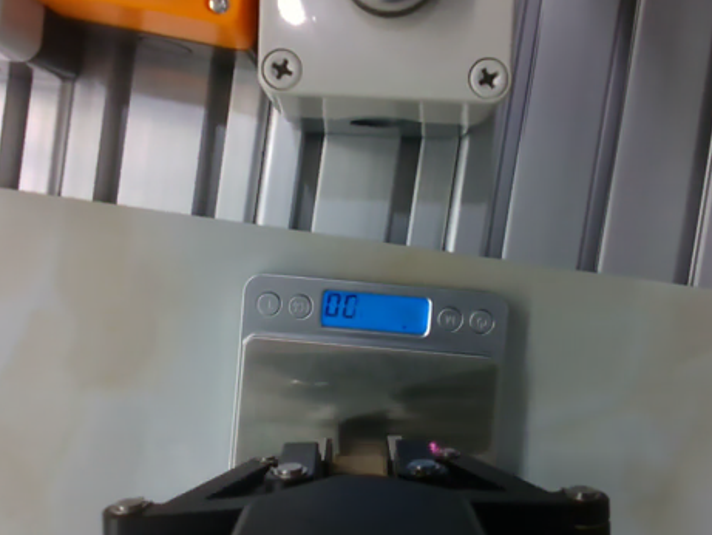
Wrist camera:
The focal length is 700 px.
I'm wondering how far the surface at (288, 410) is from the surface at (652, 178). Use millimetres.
Roughly 172 millimetres in a straight line.
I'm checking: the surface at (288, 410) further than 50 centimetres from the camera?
no
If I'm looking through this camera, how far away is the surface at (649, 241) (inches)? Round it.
Roughly 11 inches.
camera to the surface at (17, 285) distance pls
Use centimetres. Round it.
It's about 28 centimetres away.
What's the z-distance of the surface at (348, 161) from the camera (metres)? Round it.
It's roughly 0.28 metres from the lens.
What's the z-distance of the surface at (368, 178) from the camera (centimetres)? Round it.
About 28 centimetres.
